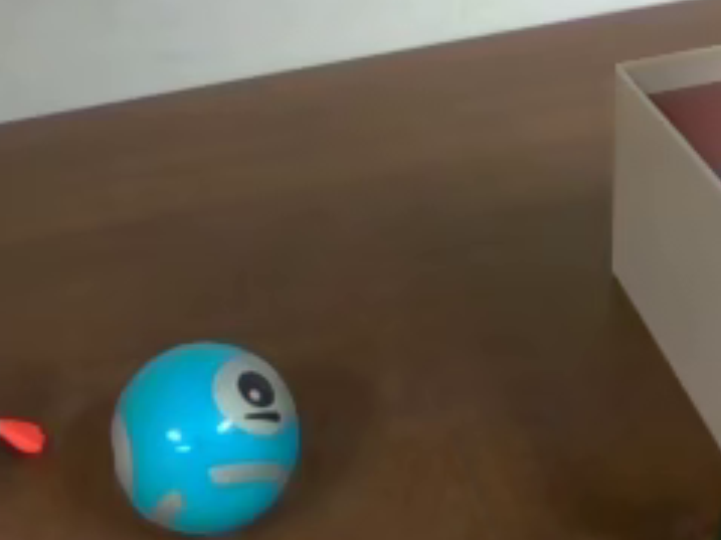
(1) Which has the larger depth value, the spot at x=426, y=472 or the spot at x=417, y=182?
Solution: The spot at x=417, y=182
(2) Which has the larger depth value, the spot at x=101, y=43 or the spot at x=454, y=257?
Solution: The spot at x=101, y=43
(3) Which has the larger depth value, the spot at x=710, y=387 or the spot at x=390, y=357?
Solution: The spot at x=390, y=357
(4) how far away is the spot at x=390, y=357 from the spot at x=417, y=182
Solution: 13.1 cm
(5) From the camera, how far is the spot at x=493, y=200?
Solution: 46.9 cm
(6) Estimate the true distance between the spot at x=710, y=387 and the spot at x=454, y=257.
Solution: 13.2 cm
